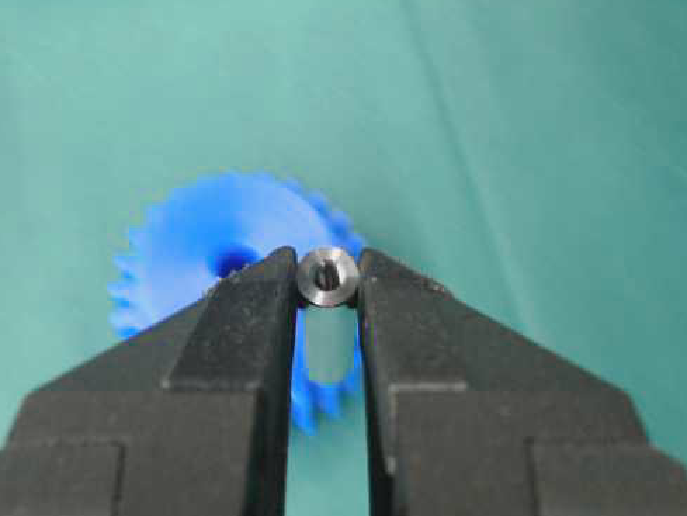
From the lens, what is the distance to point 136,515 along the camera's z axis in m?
0.08

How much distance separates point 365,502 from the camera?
0.27 m

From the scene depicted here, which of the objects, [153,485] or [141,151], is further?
[141,151]

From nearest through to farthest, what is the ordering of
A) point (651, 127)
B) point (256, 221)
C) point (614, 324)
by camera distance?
point (256, 221) → point (614, 324) → point (651, 127)

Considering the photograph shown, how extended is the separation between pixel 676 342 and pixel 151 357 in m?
0.23

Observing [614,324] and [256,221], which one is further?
[614,324]

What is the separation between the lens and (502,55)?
348 millimetres

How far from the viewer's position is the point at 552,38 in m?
0.35

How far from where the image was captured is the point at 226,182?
0.27 metres

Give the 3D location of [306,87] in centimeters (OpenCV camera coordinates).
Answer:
(-1.4, -6.4, 34.1)

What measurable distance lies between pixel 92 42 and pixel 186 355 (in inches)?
10.91

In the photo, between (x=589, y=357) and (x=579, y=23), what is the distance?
13.7 cm

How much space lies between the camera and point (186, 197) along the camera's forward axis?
0.27m

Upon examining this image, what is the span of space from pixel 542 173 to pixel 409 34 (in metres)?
0.08

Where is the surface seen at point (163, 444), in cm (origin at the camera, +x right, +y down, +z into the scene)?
(-1.6, 1.7, 8.3)

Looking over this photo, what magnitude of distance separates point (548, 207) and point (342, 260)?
0.19 m

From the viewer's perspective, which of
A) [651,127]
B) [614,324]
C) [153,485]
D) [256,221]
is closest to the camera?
[153,485]

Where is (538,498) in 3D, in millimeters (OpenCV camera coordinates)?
(17, 21, 80)

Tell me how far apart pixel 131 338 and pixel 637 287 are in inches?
9.16

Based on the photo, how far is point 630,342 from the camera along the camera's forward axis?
296mm

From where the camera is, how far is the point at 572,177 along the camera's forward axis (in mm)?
324

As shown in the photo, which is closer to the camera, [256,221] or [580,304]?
[256,221]

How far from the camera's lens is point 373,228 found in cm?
31.5
